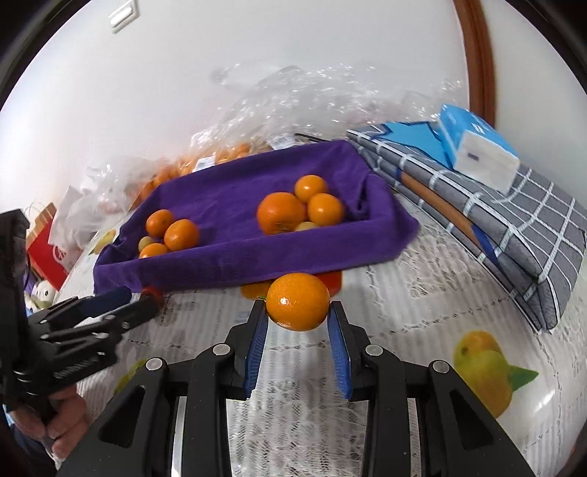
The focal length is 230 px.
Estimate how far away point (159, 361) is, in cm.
6.2
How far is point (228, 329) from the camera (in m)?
0.156
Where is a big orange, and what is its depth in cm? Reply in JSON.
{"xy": [281, 212], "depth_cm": 18.7}
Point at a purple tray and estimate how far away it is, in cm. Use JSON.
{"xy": [234, 264], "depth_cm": 17.1}
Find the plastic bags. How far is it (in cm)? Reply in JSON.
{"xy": [205, 161], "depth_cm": 39.1}
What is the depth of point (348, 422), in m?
0.094
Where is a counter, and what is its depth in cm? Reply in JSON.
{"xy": [422, 330], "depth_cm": 12.4}
